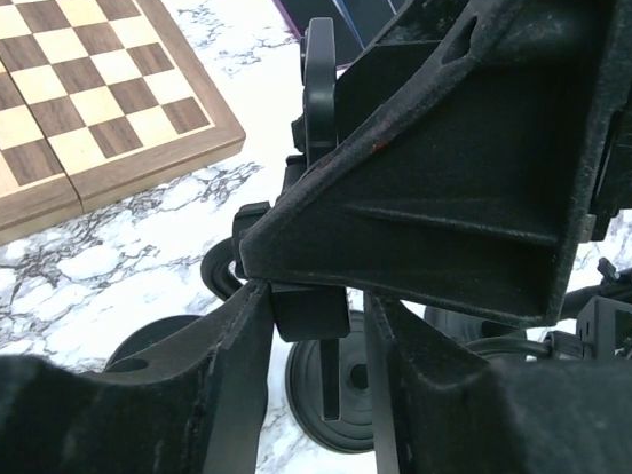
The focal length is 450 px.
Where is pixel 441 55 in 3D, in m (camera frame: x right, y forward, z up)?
(0.024, 0.083, 0.034)

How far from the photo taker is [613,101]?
0.229 feet

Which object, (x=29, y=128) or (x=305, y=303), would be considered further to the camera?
(x=29, y=128)

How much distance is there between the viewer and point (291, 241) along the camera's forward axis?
11.6 cm

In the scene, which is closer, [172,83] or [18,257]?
[18,257]

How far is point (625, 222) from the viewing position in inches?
22.86

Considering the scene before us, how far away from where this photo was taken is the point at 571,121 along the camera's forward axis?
79 mm

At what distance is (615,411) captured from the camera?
0.101 ft

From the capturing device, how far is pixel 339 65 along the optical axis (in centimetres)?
48.9

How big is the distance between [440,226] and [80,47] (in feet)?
1.254

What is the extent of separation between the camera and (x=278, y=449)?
0.336 m

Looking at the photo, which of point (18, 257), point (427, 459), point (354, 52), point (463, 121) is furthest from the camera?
point (354, 52)

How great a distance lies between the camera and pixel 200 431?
2.82 inches

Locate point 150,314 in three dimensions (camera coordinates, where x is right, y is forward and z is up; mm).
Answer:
(-123, 340, -57)

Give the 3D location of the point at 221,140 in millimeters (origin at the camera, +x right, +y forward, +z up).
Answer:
(-80, 386, 83)

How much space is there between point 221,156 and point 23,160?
145 millimetres

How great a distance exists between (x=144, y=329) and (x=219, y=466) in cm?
27.0

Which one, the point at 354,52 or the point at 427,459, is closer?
the point at 427,459

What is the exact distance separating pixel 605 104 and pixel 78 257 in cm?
35.0

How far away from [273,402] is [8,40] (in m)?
0.346

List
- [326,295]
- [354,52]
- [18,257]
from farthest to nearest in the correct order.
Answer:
[354,52]
[18,257]
[326,295]

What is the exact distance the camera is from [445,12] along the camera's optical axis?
0.490 ft
